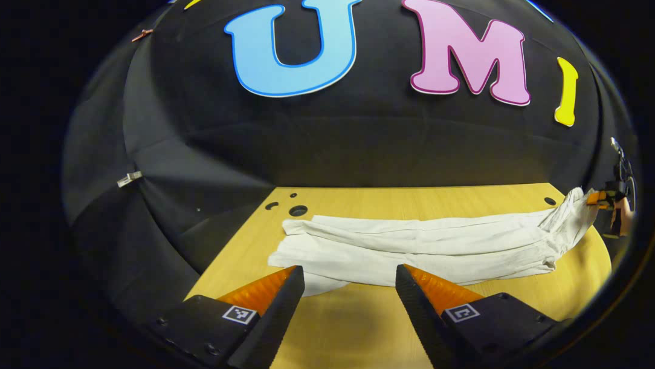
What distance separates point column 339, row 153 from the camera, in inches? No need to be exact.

20 in

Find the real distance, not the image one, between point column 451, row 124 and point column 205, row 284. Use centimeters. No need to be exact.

70 cm

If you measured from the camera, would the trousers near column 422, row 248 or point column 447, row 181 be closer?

the trousers near column 422, row 248

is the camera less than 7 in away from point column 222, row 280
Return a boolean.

false

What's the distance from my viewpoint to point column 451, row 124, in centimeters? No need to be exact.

37 cm

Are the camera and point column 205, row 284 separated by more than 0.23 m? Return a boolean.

true

